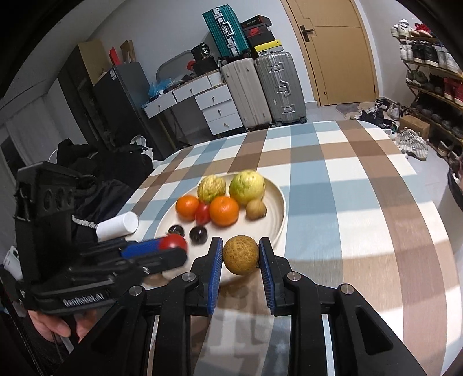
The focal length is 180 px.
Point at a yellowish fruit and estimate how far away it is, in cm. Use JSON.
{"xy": [240, 250], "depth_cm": 11.4}
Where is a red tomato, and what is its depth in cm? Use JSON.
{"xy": [172, 240], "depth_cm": 15.2}
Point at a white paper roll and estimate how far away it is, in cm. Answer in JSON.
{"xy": [123, 225], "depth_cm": 30.2}
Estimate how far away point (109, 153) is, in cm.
68.8
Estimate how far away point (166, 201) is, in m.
0.373
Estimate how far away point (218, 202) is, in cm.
23.8
